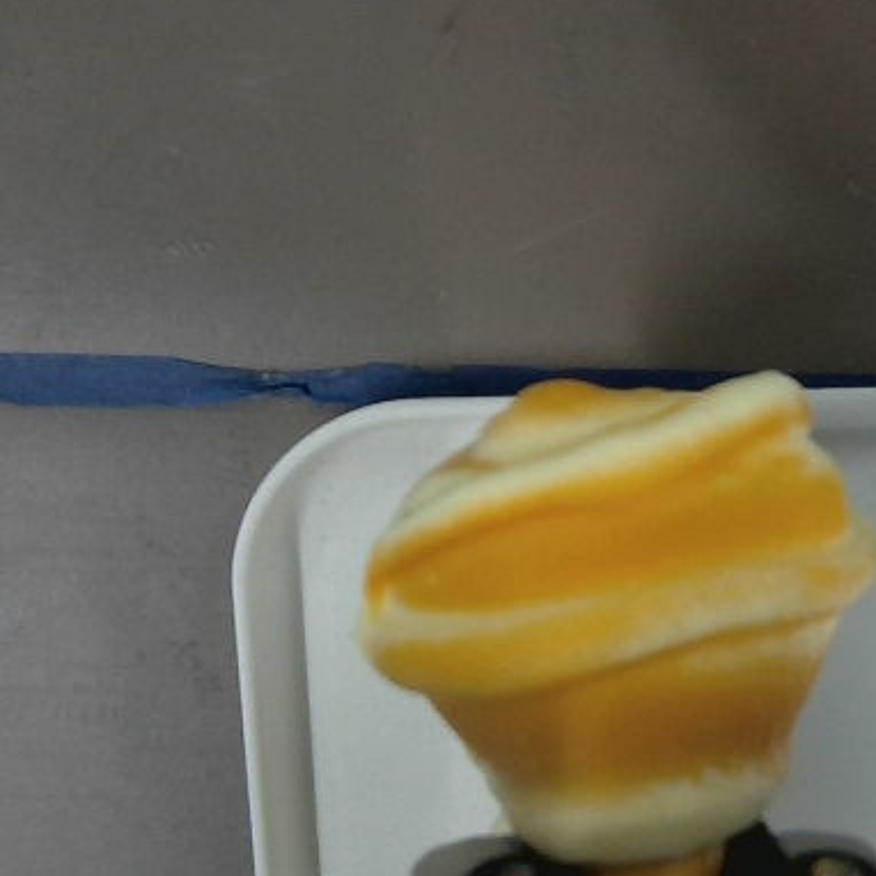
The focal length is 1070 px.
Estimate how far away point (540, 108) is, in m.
0.194
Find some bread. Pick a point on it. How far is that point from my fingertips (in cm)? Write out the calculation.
Where the fingertips would meet: at (615, 789), depth ≈ 16.0 cm
Bread: at (613, 590), depth ≈ 11.9 cm
Forward = object depth - fingertip depth = 11.9 - 16.0 = -4.1 cm
Right of the fingertips ≈ -0.3 cm
Down from the fingertips ≈ -3.7 cm
Total distance = sqrt(forward^2 + right^2 + down^2) = sqrt((-4.1)^2 + (-0.3)^2 + (-3.7)^2) = 5.5 cm
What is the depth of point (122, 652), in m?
0.210
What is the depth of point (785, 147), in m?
0.196
